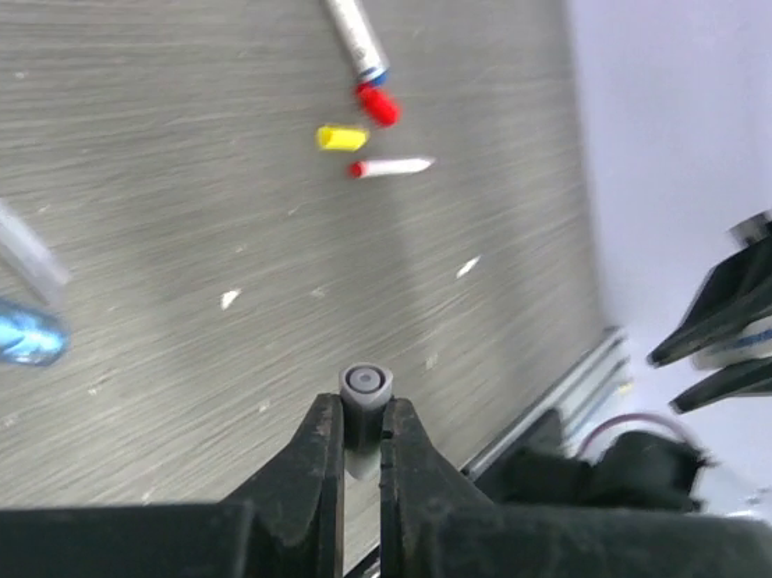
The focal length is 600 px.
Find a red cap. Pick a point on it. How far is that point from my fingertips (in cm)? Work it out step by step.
Where the fingertips would meet: pixel (359, 410), depth: about 14.9 cm
Red cap: pixel (379, 105), depth: about 38.6 cm
Forward = object depth - fingertip depth = 38.6 - 14.9 = 23.7 cm
Right of the fingertips: about 0.9 cm
Down from the fingertips: about -16.8 cm
Distance = sqrt(forward^2 + right^2 + down^2) = sqrt(23.7^2 + 0.9^2 + (-16.8)^2) = 29.1 cm
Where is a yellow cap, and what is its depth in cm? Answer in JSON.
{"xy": [337, 138], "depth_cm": 36.2}
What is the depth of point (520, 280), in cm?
55.8
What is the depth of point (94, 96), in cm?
26.0
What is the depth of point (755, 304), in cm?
21.3
